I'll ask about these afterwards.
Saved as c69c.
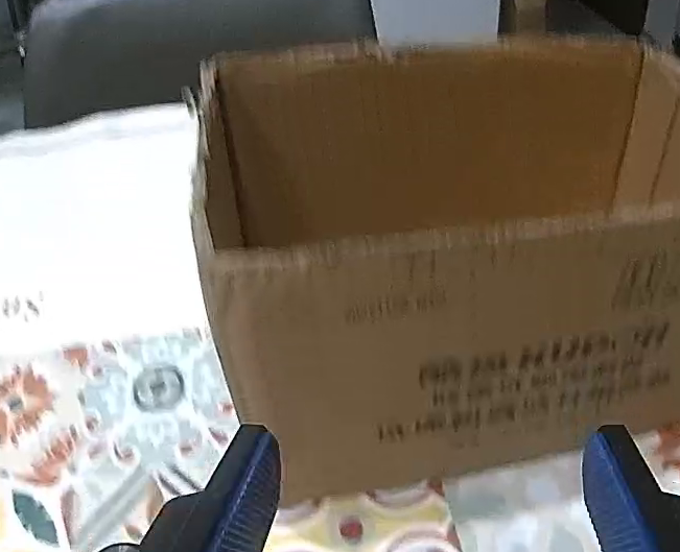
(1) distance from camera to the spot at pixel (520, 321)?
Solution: 0.213 meters
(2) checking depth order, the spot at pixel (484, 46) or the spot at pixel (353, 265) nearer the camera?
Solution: the spot at pixel (353, 265)
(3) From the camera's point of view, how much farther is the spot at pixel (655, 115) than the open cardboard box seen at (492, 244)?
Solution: 0.122 meters
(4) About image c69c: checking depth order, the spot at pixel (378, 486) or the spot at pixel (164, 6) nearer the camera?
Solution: the spot at pixel (378, 486)
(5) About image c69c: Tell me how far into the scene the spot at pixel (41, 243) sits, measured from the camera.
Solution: 0.451 meters
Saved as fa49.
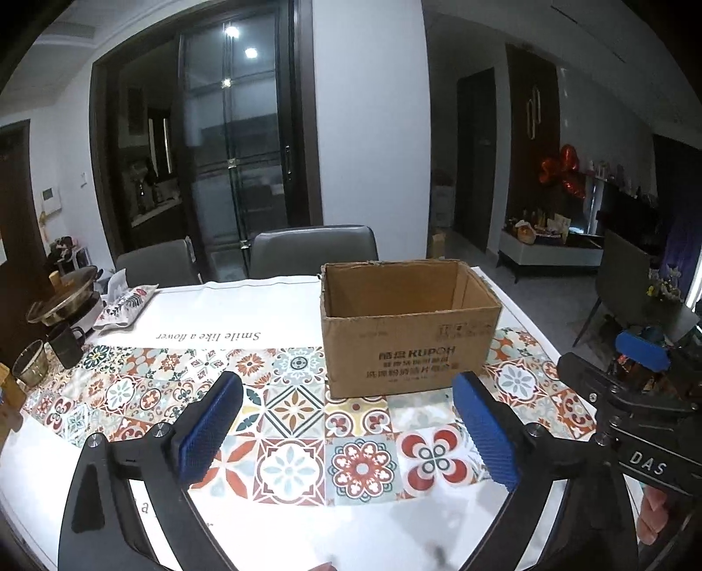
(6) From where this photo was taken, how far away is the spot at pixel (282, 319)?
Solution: 0.570 meters
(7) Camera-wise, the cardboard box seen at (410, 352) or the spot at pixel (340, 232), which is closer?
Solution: the cardboard box seen at (410, 352)
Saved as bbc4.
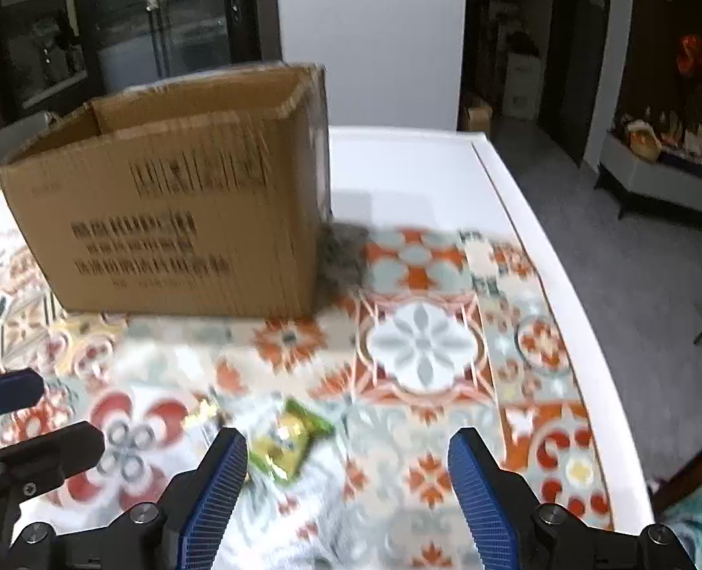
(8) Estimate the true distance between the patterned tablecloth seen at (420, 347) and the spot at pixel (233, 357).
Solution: 0.127 meters
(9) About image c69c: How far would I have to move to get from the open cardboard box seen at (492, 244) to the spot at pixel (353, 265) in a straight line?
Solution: 0.042 meters
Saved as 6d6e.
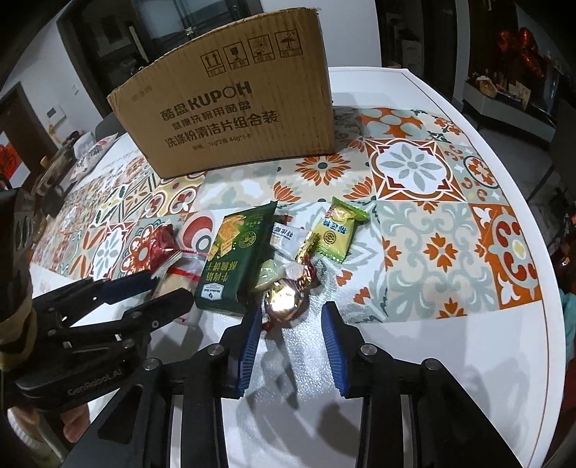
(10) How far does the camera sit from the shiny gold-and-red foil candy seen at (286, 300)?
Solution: 0.133 meters
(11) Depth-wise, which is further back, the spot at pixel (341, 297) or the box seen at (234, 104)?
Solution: the box seen at (234, 104)
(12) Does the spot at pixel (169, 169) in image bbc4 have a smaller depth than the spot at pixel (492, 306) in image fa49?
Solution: yes
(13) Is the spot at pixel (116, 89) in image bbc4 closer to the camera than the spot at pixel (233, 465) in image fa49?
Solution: no
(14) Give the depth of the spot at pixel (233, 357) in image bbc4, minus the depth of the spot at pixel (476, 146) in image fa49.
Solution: -2.270 meters
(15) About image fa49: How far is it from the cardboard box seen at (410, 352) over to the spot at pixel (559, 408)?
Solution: 0.287 meters
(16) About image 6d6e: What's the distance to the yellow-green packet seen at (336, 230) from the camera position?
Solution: 0.153 meters
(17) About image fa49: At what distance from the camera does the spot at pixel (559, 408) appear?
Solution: 0.311 meters
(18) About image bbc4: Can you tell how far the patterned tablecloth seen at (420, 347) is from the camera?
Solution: 0.265 meters
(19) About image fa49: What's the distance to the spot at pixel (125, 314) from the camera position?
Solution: 0.532 meters
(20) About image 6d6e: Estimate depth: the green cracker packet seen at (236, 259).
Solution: 0.145 meters
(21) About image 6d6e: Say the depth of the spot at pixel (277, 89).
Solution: 0.151 meters
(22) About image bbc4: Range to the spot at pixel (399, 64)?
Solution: 1.193 meters
